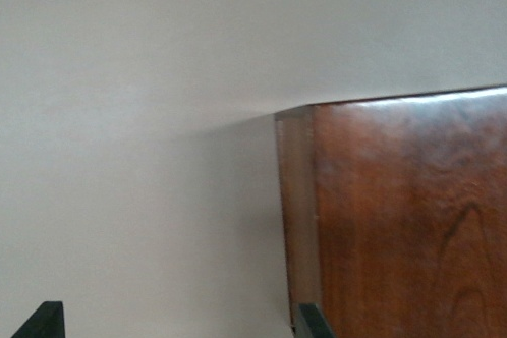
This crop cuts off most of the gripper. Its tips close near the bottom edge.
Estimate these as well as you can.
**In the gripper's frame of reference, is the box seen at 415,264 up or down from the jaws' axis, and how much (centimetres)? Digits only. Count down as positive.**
5.0

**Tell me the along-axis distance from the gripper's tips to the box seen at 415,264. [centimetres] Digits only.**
23.8

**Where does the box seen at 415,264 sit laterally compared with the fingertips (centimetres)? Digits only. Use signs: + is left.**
-22.8

